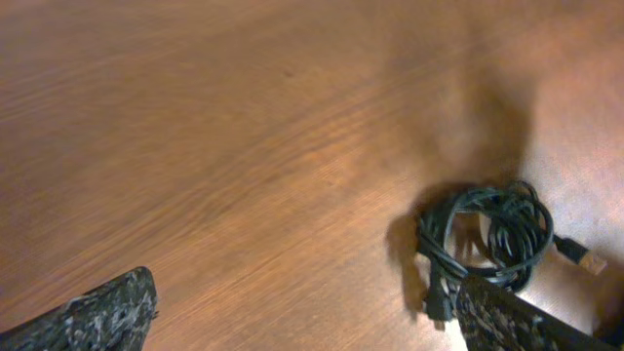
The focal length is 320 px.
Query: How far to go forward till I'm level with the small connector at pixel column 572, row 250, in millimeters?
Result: 137mm
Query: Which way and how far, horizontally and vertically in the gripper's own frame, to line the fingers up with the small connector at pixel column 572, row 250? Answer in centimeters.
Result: 22cm to the right, then 10cm down
